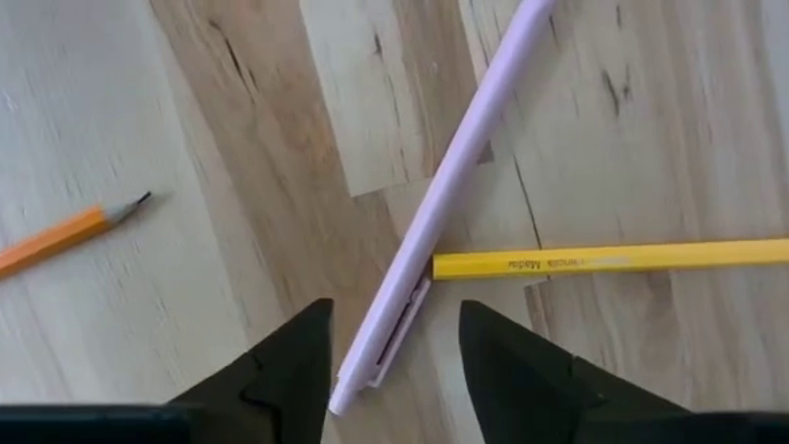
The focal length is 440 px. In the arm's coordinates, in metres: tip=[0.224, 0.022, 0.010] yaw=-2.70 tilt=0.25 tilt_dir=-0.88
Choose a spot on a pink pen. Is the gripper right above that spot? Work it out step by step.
Pink pen: at (395, 304)
Where the gripper would land: (402, 299)
Gap right in the picture ≈ -0.002 m
Gap up in the picture ≈ -0.002 m
Picture right, in the arm's axes = (cos(yaw), sin(yaw)) = (cos(-2.70), sin(-2.70)) = (-0.904, -0.427)
Picture up, in the arm's axes = (-sin(yaw), cos(yaw)) = (0.427, -0.904)
Move = gap right · picture right + gap up · picture up = -0.002 · (-0.904, -0.427) + (-0.002) · (0.427, -0.904) = (0.001, 0.003) m
Target = tip + move = (0.224, 0.022) + (0.001, 0.003) = (0.225, 0.025) m
Distance to move = √(0.001² + 0.003²) = 0.003 m
Lined up (within 0.02 m)? 0.003 < 0.02, so yes
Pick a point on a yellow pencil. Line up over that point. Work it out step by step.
Yellow pencil: at (735, 253)
Where the gripper would land: (402, 299)
Gap right in the picture ≈ 0.099 m
Gap up in the picture ≈ 0.014 m
Picture right, in the arm's axes = (cos(yaw), sin(yaw)) = (cos(-2.70), sin(-2.70)) = (-0.904, -0.427)
Picture up, in the arm's axes = (-sin(yaw), cos(yaw)) = (0.427, -0.904)
Move = gap right · picture right + gap up · picture up = 0.099 · (-0.904, -0.427) + 0.014 · (0.427, -0.904) = (-0.084, -0.055) m
Target = tip + move = (0.224, 0.022) + (-0.084, -0.055) = (0.140, -0.033) m
Distance to move = √((-0.084)² + (-0.055)²) = 0.100 m
Lined up to begin with (within 0.02 m)? 0.100 ≥ 0.02, so no
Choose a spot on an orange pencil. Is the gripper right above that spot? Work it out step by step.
Orange pencil: at (100, 219)
Where the gripper would land: (402, 299)
Gap right in the picture ≈ -0.095 m
Gap up in the picture ≈ 0.024 m
Picture right, in the arm's axes = (cos(yaw), sin(yaw)) = (cos(-2.70), sin(-2.70)) = (-0.904, -0.427)
Picture up, in the arm's axes = (-sin(yaw), cos(yaw)) = (0.427, -0.904)
Move = gap right · picture right + gap up · picture up = -0.095 · (-0.904, -0.427) + 0.024 · (0.427, -0.904) = (0.096, 0.019) m
Target = tip + move = (0.224, 0.022) + (0.096, 0.019) = (0.320, 0.041) m
Distance to move = √(0.096² + 0.019²) = 0.098 m
Lined up (within 0.02 m)? 0.098 ≥ 0.02, so no
